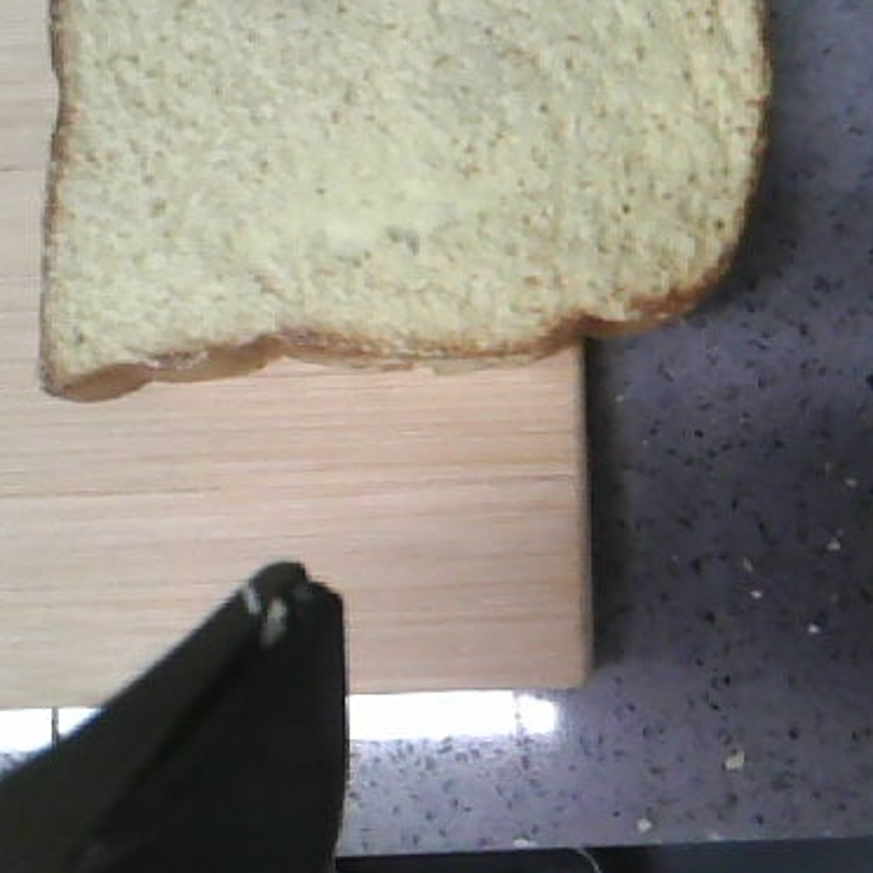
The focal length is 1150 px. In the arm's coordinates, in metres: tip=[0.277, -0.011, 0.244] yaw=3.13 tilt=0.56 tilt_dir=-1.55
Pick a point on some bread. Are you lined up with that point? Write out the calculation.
Bread: pixel (414, 85)
Where the gripper would land: (638, 594)
Offset right in the picture ≈ -0.041 m
Offset up in the picture ≈ 0.100 m
Picture right, in the arm's axes = (cos(yaw), sin(yaw)) = (cos(3.13), sin(3.13)) = (-1.000, 0.012)
Picture up, in the arm's axes = (-sin(yaw), cos(yaw)) = (-0.012, -1.000)
Move = offset right * picture right + offset up * picture up = -0.041 * (-1.000, 0.012) + 0.100 * (-0.012, -1.000) = (0.040, -0.100) m
Goal = tip + move = (0.277, -0.011) + (0.040, -0.100) = (0.317, -0.111) m
Length of the move = sqrt(0.040^2 + (-0.100)^2) = 0.108 m
Lined up (within 0.02 m)? 0.108 >= 0.02, so no
